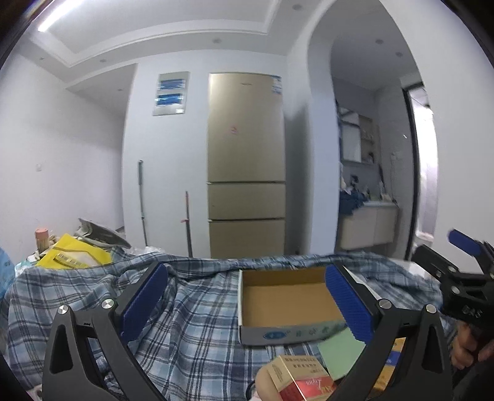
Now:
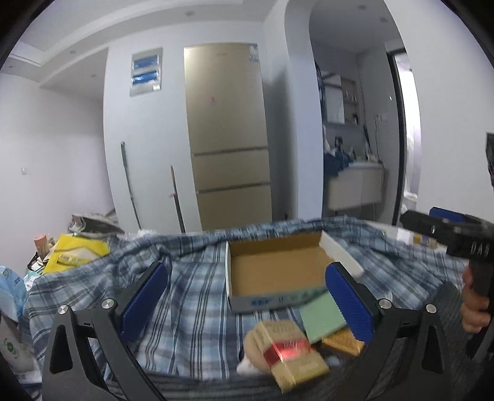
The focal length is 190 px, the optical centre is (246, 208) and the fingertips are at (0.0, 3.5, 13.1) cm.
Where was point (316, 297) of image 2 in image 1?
[336, 333]
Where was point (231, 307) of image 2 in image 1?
[241, 338]
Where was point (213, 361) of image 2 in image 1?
[215, 396]
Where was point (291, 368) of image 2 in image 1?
out of view
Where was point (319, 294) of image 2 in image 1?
[338, 329]
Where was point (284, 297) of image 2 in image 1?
[302, 331]
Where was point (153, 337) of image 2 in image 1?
[146, 360]
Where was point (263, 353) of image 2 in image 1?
[280, 391]
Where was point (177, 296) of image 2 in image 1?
[180, 320]
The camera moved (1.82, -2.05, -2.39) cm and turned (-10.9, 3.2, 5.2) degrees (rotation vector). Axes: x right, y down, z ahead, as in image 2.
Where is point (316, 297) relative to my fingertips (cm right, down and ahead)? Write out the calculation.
Match in image 1: (336, 333)
Lens distortion: too large to triangulate
Estimated depth ~ 27.5 cm
Right of the camera ~ 11.6 cm
Down from the camera ~ 14.8 cm
Offset = (right, down, depth) - fingertips = (11.6, 14.8, 27.5) - (0.0, 3.5, 13.1) = (11.6, 11.3, 14.4) cm
Between the fingers? no
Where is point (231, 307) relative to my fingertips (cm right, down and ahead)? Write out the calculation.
Match in image 1: (241, 338)
Lens distortion: too large to triangulate
Estimated depth ~ 26.5 cm
Right of the camera ~ -2.4 cm
Down from the camera ~ 15.4 cm
Offset = (right, down, depth) - fingertips = (-2.4, 15.4, 26.5) - (0.0, 3.5, 13.1) = (-2.4, 11.9, 13.4) cm
Between the fingers? no
